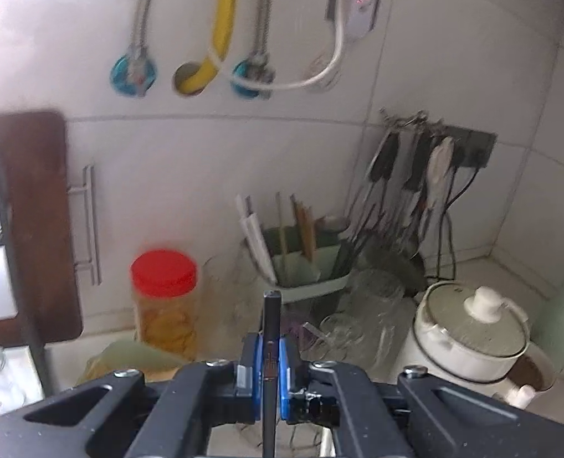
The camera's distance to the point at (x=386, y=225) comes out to 75 cm.
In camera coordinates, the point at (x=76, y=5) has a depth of 39 cm.
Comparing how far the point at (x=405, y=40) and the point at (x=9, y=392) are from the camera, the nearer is the point at (x=9, y=392).
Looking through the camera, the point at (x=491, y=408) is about 8 cm away.
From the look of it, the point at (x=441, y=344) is 51 cm from the camera.
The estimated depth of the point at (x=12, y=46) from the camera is 38 cm.
